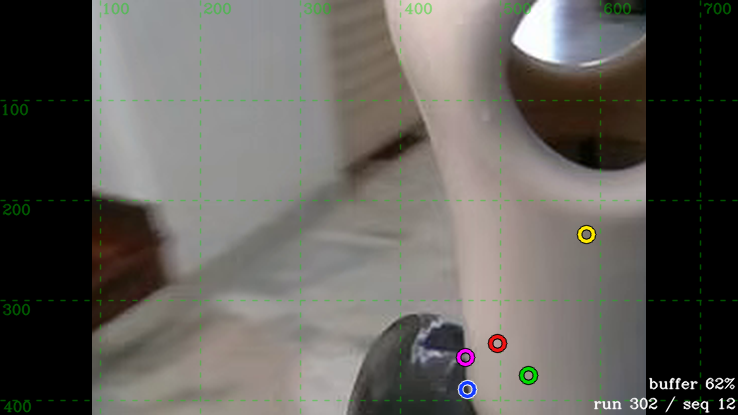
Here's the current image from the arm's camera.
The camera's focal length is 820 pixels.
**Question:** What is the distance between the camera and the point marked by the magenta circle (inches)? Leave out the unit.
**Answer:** 3.0

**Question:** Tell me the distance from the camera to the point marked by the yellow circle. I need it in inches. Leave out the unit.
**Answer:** 2.3

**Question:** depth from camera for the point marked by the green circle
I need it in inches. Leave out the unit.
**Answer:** 2.6

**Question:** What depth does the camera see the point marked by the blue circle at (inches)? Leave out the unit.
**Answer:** 2.9

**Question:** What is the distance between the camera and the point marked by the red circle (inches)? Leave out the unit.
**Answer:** 2.7

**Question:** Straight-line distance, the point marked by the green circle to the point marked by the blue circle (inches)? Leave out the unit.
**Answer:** 0.3

